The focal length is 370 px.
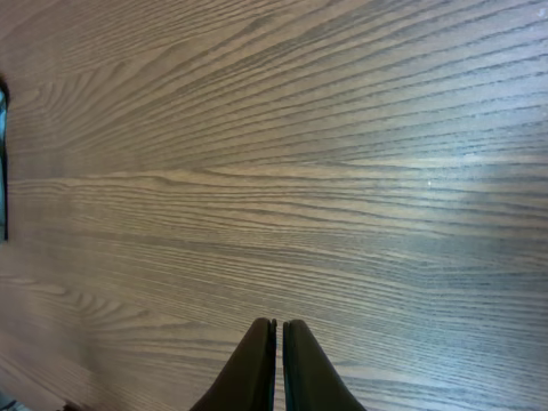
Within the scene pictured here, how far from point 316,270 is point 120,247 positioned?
0.265 m

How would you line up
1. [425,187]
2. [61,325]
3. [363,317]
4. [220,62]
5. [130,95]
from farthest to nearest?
[61,325], [130,95], [220,62], [363,317], [425,187]

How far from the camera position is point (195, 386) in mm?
418

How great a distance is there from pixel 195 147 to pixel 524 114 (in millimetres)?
266

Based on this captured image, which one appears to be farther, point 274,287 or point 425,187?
point 274,287

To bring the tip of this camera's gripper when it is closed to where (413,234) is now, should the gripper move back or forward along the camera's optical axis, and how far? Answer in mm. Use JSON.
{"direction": "forward", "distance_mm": 166}

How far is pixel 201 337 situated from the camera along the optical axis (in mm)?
399

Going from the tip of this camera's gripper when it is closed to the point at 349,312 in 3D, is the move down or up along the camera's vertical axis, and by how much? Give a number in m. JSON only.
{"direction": "down", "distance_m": 0.052}

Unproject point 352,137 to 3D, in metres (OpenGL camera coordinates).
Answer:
(0.058, 0.050, -0.274)

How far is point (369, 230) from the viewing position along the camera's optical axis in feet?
0.911

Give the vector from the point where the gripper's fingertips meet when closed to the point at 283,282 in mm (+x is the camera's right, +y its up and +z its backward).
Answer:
(8, -34, -234)

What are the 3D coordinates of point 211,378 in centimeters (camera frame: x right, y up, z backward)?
(-6.7, -18.7, -40.0)

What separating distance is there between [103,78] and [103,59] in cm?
2.0

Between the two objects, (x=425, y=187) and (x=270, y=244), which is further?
(x=270, y=244)

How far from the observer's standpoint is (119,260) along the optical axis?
18.03 inches

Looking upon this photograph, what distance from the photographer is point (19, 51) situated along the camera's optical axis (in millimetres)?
509

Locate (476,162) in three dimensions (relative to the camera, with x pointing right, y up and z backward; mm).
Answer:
(128, 27, -232)

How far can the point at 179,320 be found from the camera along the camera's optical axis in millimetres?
413

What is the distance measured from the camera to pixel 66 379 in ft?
1.933

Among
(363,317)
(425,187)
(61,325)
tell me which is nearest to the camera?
(425,187)

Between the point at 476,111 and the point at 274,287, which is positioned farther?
the point at 274,287

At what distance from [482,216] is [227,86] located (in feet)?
0.746

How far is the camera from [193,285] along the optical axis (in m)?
0.393

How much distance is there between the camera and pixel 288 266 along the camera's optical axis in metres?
0.323

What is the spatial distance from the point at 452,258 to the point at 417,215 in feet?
0.121

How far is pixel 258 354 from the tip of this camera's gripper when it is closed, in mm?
24

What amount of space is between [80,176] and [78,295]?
0.574ft
